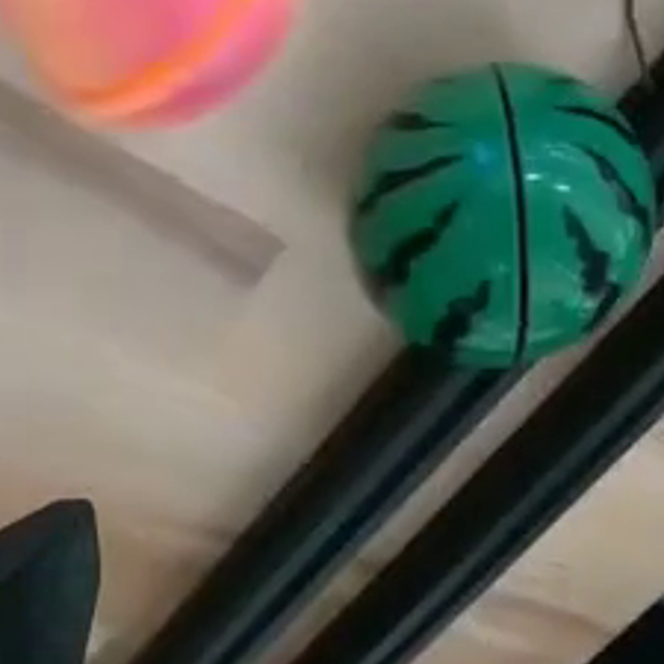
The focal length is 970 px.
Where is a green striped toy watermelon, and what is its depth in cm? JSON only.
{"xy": [506, 219], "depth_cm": 17.3}
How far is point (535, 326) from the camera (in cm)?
18.5
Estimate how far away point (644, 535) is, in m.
0.349
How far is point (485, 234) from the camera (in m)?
0.173
